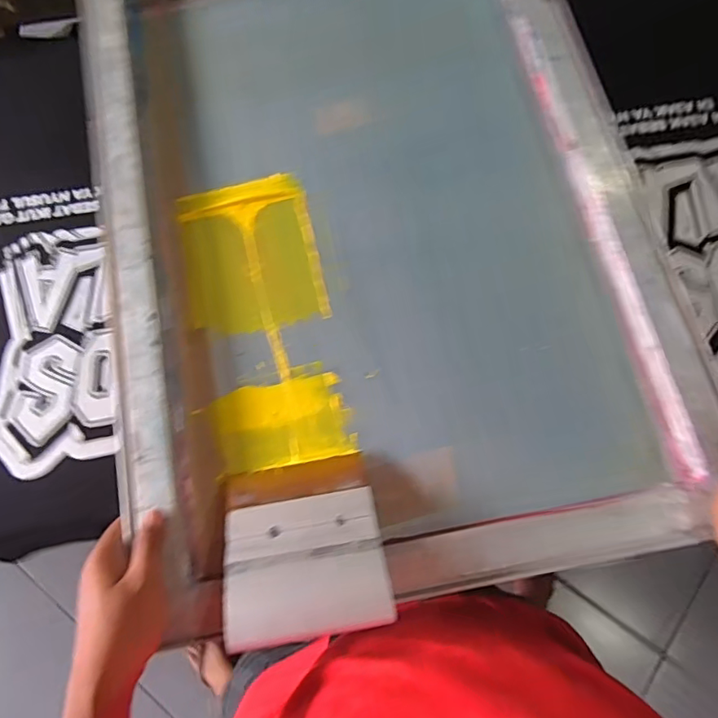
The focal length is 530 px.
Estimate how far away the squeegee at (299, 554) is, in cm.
39.3
